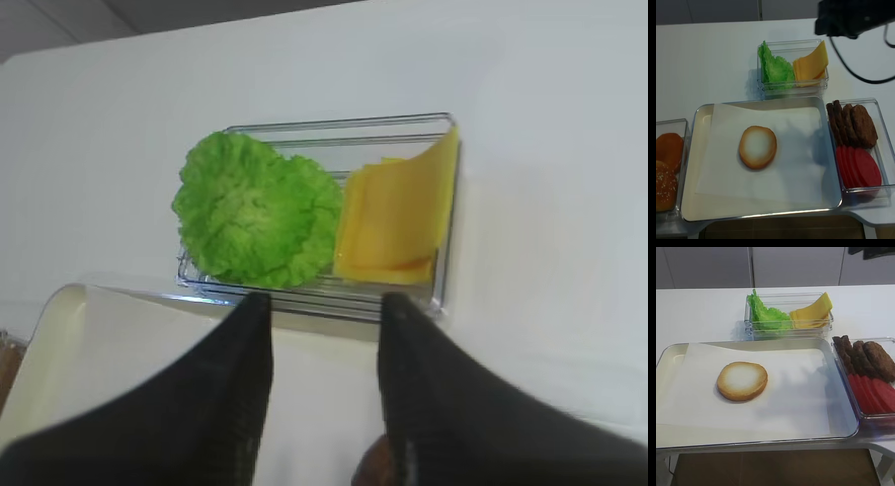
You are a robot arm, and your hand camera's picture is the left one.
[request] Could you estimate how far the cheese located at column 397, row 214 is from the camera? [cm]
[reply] around 33.2 centimeters
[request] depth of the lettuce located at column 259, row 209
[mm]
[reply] around 387 millimeters
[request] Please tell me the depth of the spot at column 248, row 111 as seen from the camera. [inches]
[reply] around 20.0 inches
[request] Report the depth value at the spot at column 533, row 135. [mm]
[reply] around 368 millimeters
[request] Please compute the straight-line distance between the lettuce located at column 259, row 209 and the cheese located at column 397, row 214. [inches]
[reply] around 4.5 inches
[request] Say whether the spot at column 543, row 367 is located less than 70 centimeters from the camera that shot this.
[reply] yes
